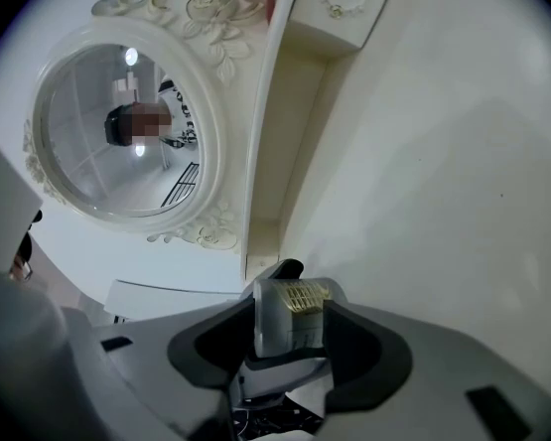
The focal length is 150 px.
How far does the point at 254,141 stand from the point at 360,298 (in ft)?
0.611

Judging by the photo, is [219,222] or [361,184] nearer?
[361,184]

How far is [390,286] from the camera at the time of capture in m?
0.078

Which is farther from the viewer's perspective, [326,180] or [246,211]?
[246,211]

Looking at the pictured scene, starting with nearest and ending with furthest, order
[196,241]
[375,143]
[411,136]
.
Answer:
[411,136]
[375,143]
[196,241]

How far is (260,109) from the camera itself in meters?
0.130

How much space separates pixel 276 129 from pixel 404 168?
0.229m

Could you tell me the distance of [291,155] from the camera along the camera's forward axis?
0.921 ft

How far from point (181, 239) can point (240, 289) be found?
64.0 cm

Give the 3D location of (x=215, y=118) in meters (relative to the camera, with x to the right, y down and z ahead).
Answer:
(-0.099, -0.165, 0.212)

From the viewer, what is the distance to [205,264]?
60.8 centimetres

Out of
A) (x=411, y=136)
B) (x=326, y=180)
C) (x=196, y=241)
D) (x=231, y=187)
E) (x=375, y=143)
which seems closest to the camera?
(x=411, y=136)

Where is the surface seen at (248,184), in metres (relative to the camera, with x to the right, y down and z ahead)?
(-0.036, -0.048, 0.197)

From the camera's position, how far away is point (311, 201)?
8.52 inches

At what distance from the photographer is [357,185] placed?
0.386ft

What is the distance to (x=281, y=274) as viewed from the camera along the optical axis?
14.2 cm

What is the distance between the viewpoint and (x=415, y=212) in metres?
0.065

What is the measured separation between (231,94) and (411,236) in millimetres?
287

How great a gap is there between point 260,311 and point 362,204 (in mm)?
114

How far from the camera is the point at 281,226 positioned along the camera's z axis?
376 mm

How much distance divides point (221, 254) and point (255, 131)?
0.492m

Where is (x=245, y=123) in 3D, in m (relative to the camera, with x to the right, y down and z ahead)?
(-0.052, -0.165, 0.231)

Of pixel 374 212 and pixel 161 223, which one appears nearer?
pixel 374 212
